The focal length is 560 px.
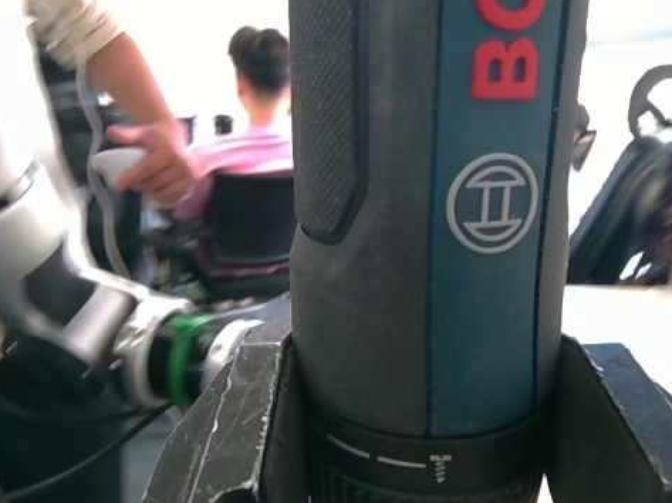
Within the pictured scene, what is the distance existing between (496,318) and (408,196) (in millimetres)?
19

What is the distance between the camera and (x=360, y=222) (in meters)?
0.066

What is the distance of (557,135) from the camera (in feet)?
0.208

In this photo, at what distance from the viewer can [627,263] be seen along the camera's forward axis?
0.960 m

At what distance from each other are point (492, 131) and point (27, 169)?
30.2cm

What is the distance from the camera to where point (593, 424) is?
6.9 centimetres

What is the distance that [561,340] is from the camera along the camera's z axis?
8.1 centimetres

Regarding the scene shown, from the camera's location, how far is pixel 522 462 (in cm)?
7.7

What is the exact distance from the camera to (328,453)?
8.0 cm

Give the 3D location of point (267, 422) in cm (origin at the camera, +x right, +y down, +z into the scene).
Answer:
(-0.8, 2.0, 6.6)

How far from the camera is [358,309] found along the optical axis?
6.9 cm

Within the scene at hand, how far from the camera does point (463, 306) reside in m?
0.066

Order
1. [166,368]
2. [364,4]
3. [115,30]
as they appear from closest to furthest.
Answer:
1. [364,4]
2. [166,368]
3. [115,30]

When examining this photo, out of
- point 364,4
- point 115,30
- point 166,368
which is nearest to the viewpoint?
point 364,4

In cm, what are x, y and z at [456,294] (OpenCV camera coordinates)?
(1.4, 0.5, 6.6)

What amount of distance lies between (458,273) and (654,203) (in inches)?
39.37

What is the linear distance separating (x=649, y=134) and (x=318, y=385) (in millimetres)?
1043

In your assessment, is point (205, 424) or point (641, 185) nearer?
point (205, 424)

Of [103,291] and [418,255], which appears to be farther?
[103,291]

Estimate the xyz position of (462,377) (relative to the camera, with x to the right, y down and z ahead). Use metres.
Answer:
(0.016, 0.016, 0.069)

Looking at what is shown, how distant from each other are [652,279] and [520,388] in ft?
3.388

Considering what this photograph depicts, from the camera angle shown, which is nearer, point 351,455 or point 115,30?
point 351,455
